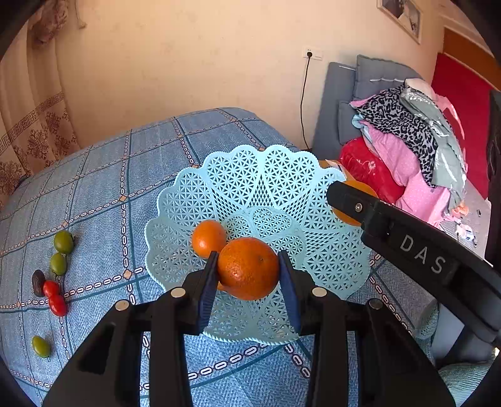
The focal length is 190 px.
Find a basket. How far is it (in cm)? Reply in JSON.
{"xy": [281, 178], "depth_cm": 24.5}
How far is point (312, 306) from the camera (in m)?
0.071
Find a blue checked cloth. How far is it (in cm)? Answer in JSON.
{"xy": [103, 175], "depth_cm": 29.1}
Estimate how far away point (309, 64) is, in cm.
100.9
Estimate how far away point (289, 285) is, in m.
0.086
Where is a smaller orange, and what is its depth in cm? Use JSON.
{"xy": [208, 237], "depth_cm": 18.5}
